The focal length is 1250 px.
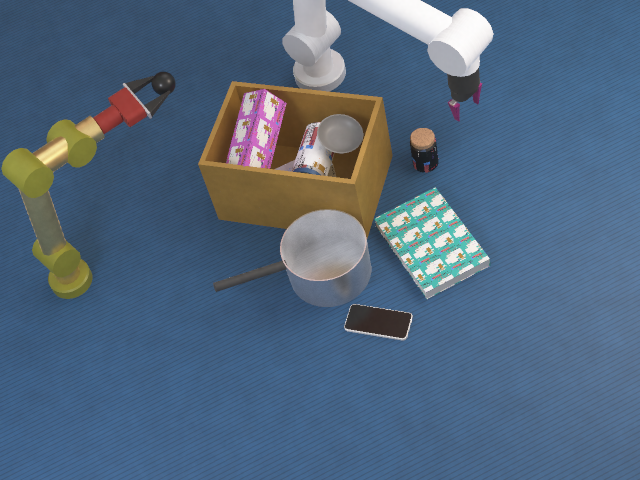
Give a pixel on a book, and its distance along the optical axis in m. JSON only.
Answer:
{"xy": [432, 243], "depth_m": 2.921}

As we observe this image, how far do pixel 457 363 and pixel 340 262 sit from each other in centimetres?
39.0

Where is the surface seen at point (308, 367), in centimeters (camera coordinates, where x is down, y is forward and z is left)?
(28.6, 281.6, 2.6)

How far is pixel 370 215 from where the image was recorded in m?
2.993

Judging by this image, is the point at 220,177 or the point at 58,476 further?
the point at 220,177

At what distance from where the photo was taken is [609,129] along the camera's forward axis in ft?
10.073

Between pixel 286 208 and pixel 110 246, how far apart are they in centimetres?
46.6

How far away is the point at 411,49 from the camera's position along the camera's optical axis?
3.325 m

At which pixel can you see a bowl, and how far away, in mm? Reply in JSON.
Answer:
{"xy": [340, 133], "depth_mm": 2986}

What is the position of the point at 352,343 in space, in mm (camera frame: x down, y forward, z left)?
(234, 2834, -73)

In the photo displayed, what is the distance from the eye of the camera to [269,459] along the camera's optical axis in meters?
2.700

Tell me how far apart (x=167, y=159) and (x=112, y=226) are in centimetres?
23.6

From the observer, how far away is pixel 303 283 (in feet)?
9.312

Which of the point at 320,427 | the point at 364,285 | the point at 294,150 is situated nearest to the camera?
the point at 320,427

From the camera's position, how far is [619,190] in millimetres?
2962

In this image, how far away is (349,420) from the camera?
8.937 ft

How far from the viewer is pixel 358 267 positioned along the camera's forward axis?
2.830m

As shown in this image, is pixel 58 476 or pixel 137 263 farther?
pixel 137 263

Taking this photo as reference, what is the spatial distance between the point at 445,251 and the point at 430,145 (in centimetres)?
27.3
